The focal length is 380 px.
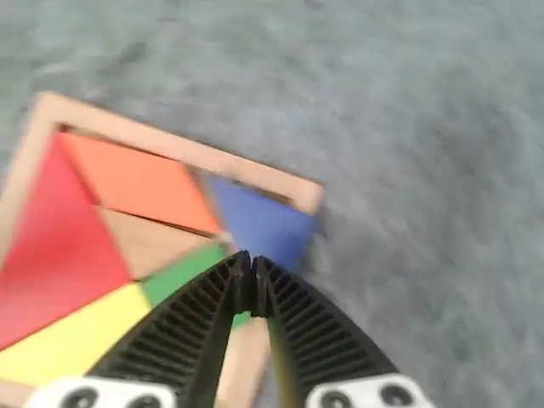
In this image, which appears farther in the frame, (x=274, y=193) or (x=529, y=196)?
(x=529, y=196)

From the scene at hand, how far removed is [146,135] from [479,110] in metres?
0.16

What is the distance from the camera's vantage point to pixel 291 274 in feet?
0.38

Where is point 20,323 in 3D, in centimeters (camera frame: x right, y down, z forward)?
(-10.3, 5.2, 16.1)

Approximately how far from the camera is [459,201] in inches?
7.51

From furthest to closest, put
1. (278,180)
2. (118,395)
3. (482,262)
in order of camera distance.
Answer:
(482,262) > (278,180) > (118,395)

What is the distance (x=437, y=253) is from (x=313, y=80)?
10.3 centimetres

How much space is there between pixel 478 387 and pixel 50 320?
0.20 metres

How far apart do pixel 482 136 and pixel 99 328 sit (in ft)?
0.66

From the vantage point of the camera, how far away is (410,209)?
0.613 feet

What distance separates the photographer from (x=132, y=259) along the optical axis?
6.53 inches

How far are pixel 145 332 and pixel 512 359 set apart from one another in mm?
189

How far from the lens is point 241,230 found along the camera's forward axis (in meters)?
0.17

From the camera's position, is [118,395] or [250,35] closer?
[118,395]

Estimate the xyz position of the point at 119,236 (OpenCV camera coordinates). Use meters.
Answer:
(-0.063, 0.016, 0.165)

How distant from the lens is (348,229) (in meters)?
0.18

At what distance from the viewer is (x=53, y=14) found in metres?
0.17

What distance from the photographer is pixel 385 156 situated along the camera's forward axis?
0.609 ft

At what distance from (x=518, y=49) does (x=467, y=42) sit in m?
0.03

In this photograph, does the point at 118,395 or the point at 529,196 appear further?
the point at 529,196

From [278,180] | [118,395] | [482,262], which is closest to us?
[118,395]

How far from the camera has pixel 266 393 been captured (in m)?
0.18

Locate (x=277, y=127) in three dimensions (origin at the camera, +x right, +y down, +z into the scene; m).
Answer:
(0.004, -0.033, 0.178)
